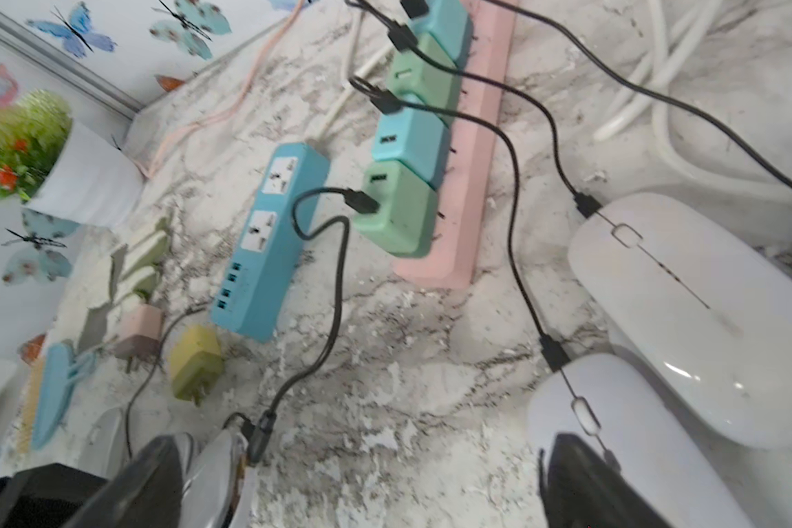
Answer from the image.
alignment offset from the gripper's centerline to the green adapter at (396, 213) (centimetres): 2.3 right, 2.9 down
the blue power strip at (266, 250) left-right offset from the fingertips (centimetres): 7.0 left
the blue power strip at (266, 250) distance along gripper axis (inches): 10.0
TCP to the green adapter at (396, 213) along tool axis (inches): 6.3
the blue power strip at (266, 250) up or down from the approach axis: down
